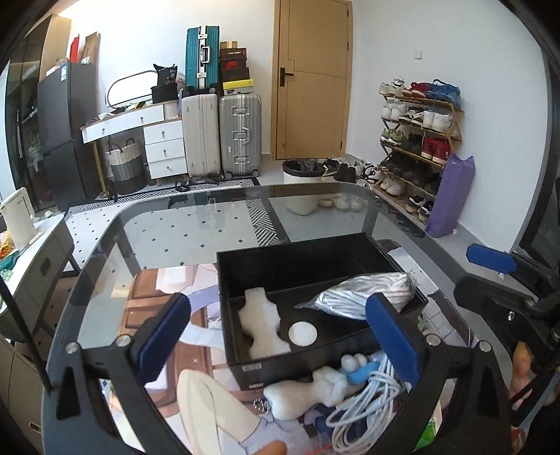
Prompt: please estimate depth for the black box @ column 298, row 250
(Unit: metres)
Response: Maybe 0.231 metres.

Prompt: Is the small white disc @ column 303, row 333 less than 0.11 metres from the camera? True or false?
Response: False.

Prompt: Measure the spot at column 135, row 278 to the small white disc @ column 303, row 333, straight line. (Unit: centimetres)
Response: I'd say 24.4 centimetres.

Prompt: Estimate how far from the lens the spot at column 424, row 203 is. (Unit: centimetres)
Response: It's roughly 128.2 centimetres from the lens.

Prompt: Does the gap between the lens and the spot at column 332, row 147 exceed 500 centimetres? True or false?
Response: False.

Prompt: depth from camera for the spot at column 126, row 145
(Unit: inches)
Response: The depth is 63.7 inches.

